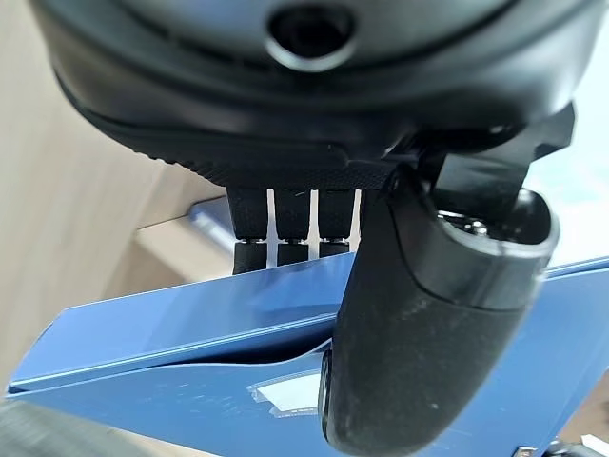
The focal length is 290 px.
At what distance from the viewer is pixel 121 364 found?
106 mm

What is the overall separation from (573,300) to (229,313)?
0.442ft

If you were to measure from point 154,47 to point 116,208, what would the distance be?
1.179ft

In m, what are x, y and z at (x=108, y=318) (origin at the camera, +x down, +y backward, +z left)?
(0.032, -0.121, 0.088)

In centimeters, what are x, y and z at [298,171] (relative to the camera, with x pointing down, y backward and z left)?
(-2.2, -9.0, 0.6)

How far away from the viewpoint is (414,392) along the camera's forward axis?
0.223 ft

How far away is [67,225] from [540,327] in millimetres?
403

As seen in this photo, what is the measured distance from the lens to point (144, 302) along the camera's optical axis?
0.402ft

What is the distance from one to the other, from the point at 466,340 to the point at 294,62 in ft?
0.192

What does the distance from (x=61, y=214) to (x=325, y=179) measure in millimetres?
326

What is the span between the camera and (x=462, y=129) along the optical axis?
50 mm

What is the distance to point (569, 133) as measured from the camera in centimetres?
4.9

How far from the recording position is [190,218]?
44.6 centimetres

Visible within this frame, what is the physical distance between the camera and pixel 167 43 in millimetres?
42

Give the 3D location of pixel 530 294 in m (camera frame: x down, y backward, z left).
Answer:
(0.010, -0.054, -0.040)

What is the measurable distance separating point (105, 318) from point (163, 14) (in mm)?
124

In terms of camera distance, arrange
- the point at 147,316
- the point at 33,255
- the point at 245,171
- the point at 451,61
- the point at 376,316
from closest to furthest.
the point at 451,61 < the point at 376,316 < the point at 245,171 < the point at 147,316 < the point at 33,255

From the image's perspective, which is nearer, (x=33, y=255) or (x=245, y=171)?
(x=245, y=171)

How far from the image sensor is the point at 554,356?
0.134 m

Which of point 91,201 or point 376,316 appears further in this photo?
point 91,201

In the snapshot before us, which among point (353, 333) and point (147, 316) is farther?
point (147, 316)

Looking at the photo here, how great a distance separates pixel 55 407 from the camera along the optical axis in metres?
0.118

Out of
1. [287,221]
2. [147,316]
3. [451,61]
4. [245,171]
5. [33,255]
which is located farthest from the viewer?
[33,255]
